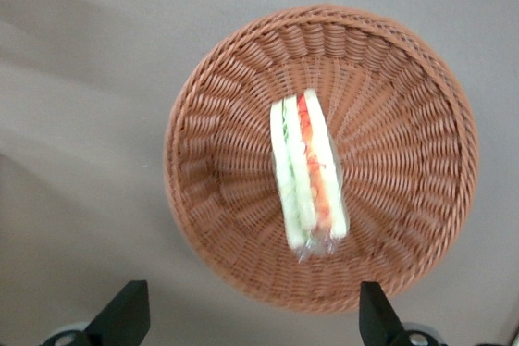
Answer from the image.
Input: Is the robot hand farther right than the basket near (402, 158)? Write 1 for yes and 0 for no.
Output: 0
Input: Down or up — which way should the gripper shift in the frame to retreat from the basket near (402, 158)?
Output: down
